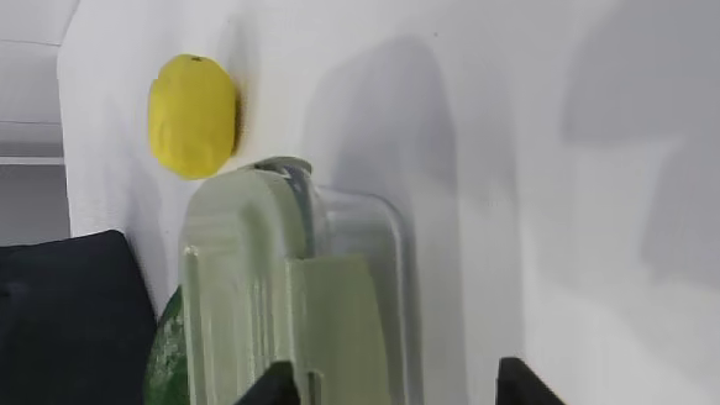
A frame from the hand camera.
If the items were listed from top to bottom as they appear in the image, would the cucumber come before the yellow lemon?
no
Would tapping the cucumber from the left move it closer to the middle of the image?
yes
